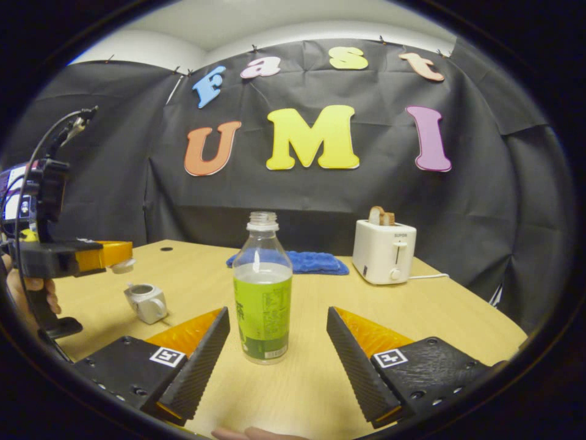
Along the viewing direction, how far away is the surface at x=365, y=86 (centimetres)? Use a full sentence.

Along the camera's viewing axis, the surface at x=365, y=86 is 62.2 cm out.

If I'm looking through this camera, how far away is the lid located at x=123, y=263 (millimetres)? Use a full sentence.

The lid located at x=123, y=263 sits 177 mm from the camera.

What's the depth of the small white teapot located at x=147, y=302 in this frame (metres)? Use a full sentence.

The z-distance from the camera to the small white teapot located at x=147, y=302 is 0.207 m.

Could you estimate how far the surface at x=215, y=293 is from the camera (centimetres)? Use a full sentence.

The surface at x=215, y=293 appears at a camera distance of 38.1 cm.

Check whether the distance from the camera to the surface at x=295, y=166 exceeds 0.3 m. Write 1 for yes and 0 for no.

1

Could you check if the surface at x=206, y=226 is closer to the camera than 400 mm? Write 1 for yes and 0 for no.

0

